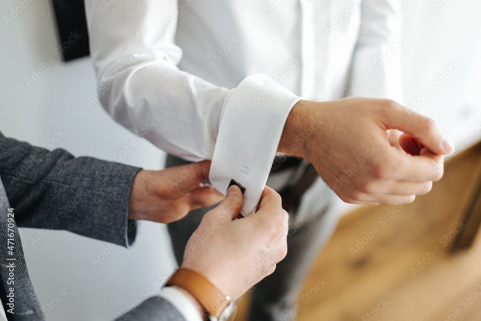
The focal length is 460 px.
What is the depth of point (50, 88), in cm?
59.6
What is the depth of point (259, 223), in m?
0.42
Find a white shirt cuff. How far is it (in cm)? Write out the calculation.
Position in the image: (250, 136)
Opposite edges: (241, 212), (267, 75)
Size in the image = sqrt((267 - 241)^2 + (212 - 75)^2) = 139 px
Real size ≈ 13.5 cm
Depth = focal length * real size / size in the image = 460 * 13.5 / 139 = 44.7 cm
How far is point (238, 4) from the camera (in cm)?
52.0
